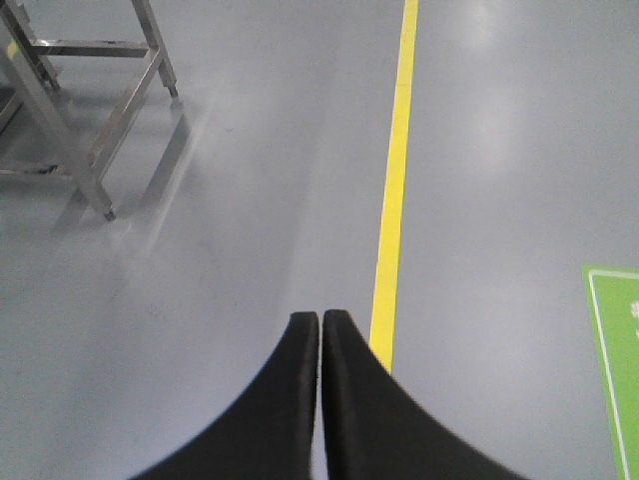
<question>Depth of the spot at pixel column 360, row 54 from the viewer?</question>
<answer>It's 1.88 metres away.</answer>
<question>Tell which is farther away: the spot at pixel column 231, row 331 or the spot at pixel column 573, row 145.</question>
<answer>Farther: the spot at pixel column 573, row 145</answer>
<question>Looking at this photo, what's the depth of the spot at pixel column 299, row 107?</question>
<answer>1.71 metres, roughly.</answer>
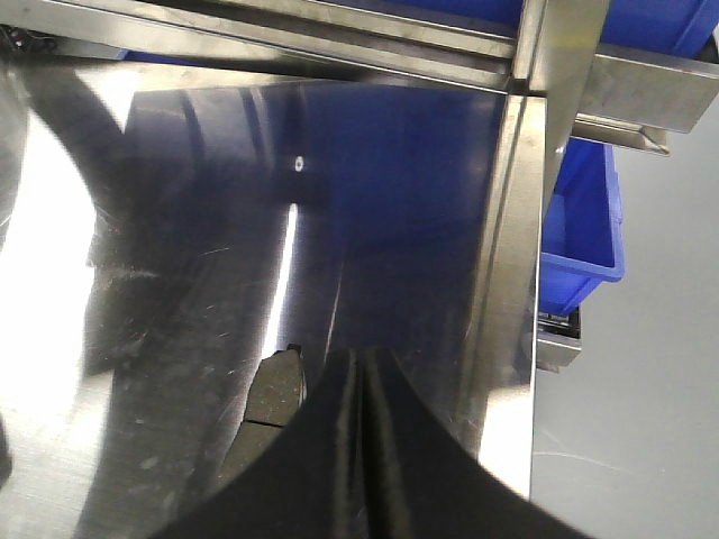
<question>Depth of the spot at pixel column 376, row 54 from the viewer?</question>
<answer>It's 0.55 metres away.</answer>
<question>Tell which is farther away: the spot at pixel column 557, row 197 or the spot at pixel column 571, row 28.</question>
<answer>Farther: the spot at pixel column 557, row 197</answer>
<question>Looking at this photo, what's the depth of the spot at pixel column 326, row 334?</question>
<answer>0.37 metres, roughly.</answer>
